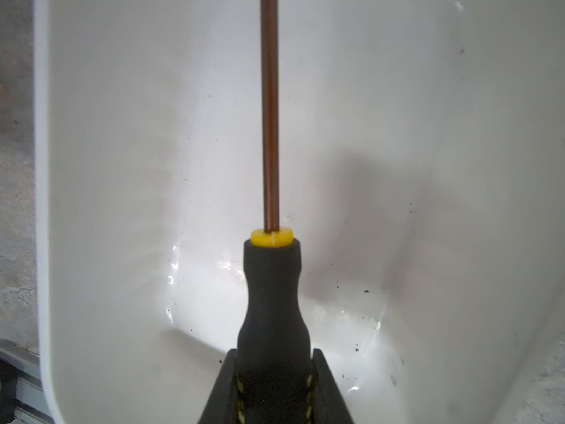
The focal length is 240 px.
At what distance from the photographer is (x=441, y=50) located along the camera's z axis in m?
0.105

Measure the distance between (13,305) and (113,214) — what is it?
178 mm

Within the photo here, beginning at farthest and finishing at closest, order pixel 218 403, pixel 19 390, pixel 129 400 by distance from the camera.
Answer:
pixel 19 390 → pixel 129 400 → pixel 218 403

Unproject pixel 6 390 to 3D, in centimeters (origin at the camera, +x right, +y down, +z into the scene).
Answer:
(-23.8, 14.4, 20.7)

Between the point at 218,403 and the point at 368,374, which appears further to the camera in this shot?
the point at 368,374

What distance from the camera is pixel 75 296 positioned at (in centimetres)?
11.4

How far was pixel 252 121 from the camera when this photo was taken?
129 millimetres

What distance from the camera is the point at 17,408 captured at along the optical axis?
21.5cm

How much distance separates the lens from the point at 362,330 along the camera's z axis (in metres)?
0.138

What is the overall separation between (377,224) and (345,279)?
35 millimetres

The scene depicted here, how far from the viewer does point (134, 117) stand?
118 mm

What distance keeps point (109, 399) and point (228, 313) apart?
71 millimetres

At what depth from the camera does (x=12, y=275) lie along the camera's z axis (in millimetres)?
199

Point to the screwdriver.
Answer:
(272, 293)

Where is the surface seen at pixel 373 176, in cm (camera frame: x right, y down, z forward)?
(4.7, -1.7, 12.2)

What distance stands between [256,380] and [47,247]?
0.102m

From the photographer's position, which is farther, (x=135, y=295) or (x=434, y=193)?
(x=135, y=295)

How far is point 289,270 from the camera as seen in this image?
7.3cm
